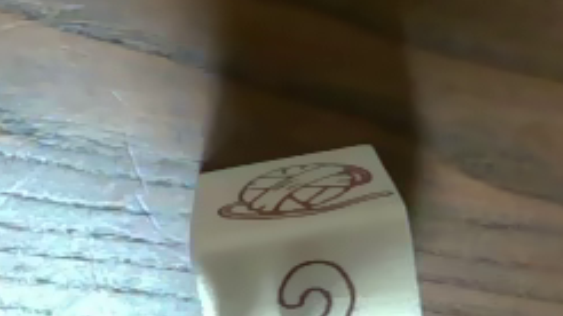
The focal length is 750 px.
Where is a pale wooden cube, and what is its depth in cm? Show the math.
Pixel: (310, 262)
Endpoints: (199, 301), (415, 265)
Size in the image = sqrt((415 - 199)^2 + (301 - 265)^2) = 219 px
Real size ≈ 3.2 cm
Distance = focal length * real size / size in the image = 750 * 3.2 / 219 = 11.0 cm
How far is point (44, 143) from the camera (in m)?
0.128
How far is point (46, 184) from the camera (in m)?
0.130
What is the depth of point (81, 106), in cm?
12.6
